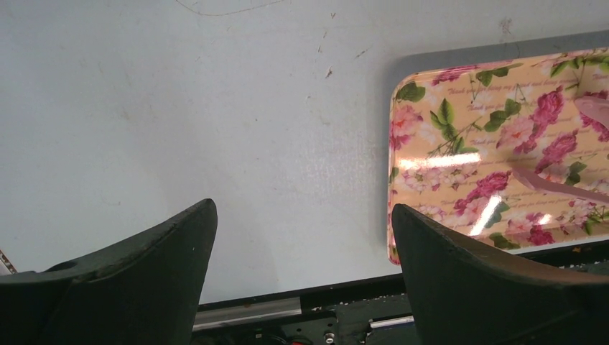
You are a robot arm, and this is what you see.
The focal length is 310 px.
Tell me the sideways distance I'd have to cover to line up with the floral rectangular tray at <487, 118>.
Right: 6.8 inches.
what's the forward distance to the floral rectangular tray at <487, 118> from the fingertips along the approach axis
5.5 inches.
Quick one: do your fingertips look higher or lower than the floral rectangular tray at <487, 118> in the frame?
Lower.
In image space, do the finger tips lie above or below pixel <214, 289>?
Above.
